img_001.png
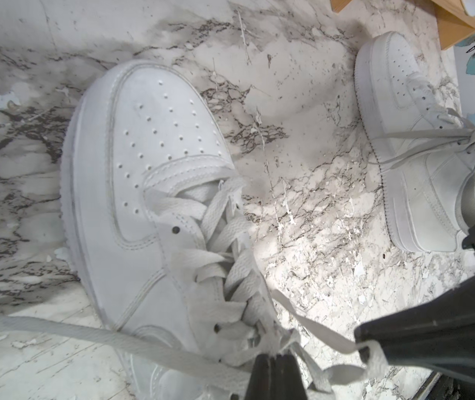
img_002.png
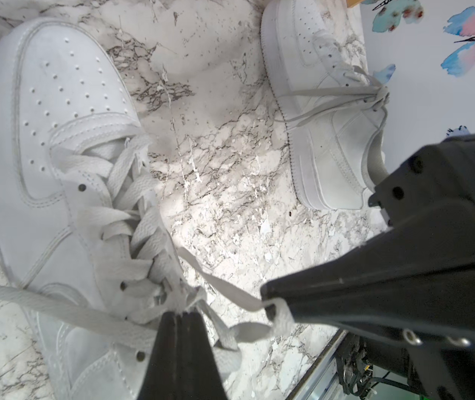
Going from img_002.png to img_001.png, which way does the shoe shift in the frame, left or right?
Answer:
right
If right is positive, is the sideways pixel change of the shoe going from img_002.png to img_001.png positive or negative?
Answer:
positive
